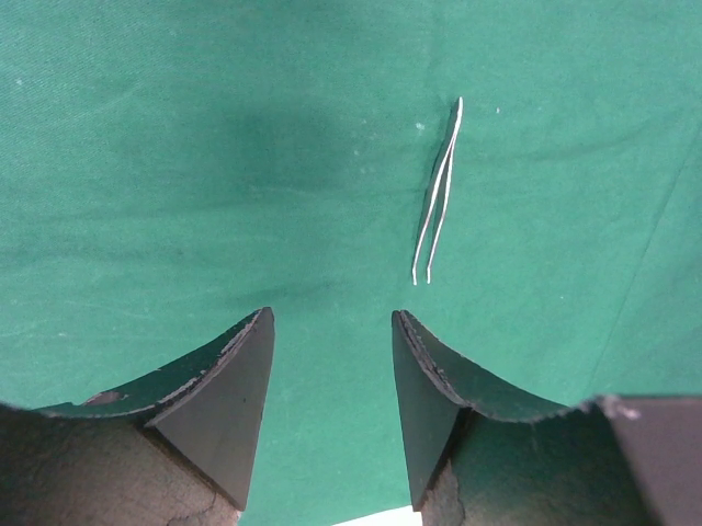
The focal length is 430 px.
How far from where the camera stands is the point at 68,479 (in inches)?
1.84

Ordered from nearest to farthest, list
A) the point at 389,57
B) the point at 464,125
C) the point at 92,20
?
the point at 92,20
the point at 389,57
the point at 464,125

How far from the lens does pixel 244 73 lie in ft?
0.555

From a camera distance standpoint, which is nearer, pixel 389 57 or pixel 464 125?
pixel 389 57

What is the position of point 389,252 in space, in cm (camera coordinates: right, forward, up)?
(2.2, 23.1, 0.8)

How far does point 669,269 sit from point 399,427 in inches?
8.85

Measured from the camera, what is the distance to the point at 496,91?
0.662 ft

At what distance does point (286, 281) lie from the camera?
223 millimetres

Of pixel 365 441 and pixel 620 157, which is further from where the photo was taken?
pixel 365 441

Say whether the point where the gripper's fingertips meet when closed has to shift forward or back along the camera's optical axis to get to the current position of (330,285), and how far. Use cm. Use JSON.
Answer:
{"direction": "forward", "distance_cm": 8.2}

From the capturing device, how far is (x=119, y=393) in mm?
77

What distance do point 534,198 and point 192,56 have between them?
0.186 meters

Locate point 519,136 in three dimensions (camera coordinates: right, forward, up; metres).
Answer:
(0.087, 0.218, 0.067)

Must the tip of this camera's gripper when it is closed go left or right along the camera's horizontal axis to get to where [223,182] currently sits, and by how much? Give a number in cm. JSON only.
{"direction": "left", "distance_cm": 5.0}

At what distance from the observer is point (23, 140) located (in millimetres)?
160

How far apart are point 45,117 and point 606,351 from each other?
0.381 metres

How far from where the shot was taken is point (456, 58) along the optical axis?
0.189m

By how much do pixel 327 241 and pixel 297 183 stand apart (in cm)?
3.5

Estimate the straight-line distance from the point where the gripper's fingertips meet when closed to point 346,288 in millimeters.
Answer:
86

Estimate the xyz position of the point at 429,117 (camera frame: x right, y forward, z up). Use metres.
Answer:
(0.037, 0.199, 0.070)

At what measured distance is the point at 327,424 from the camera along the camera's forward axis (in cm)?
28.8

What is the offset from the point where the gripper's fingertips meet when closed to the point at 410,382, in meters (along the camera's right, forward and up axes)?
(0.020, -0.042, -0.012)

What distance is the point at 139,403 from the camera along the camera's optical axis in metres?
0.069

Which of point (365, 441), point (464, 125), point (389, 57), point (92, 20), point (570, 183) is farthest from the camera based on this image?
point (365, 441)

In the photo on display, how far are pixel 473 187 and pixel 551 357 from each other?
16.7 cm

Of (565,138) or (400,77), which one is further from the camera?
(565,138)

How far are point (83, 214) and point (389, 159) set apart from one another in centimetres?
13.6
